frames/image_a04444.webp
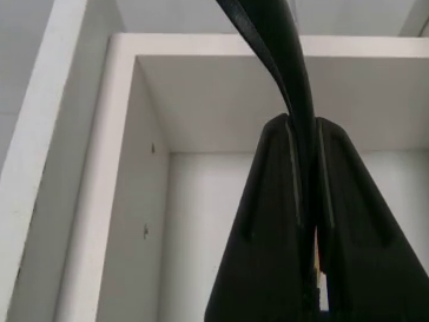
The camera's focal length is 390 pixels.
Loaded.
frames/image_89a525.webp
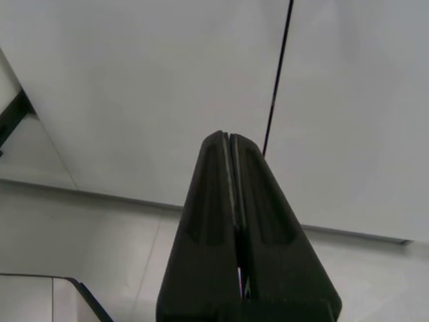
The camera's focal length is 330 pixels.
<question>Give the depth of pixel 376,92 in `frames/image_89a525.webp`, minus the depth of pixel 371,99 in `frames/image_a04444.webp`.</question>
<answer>11.0 cm</answer>
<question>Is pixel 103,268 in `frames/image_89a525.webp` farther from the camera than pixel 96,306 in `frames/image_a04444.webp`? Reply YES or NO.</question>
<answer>YES</answer>
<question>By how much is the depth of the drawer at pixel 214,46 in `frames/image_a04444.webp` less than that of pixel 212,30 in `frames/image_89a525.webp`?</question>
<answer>10.0 cm</answer>
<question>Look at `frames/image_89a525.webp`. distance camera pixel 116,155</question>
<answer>56.7 cm</answer>
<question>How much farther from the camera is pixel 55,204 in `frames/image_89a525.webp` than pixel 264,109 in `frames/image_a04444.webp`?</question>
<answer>45.8 cm</answer>
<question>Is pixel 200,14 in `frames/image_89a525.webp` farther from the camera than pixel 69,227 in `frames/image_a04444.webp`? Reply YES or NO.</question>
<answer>YES</answer>
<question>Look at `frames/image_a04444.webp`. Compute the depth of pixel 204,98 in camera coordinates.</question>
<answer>29.7 cm</answer>
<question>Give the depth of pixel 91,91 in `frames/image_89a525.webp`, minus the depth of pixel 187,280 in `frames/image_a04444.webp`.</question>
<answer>13.5 cm</answer>
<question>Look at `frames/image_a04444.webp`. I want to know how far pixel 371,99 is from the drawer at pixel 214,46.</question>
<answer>12.8 cm</answer>
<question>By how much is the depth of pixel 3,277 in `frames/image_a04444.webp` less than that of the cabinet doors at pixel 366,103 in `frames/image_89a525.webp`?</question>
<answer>24.7 cm</answer>
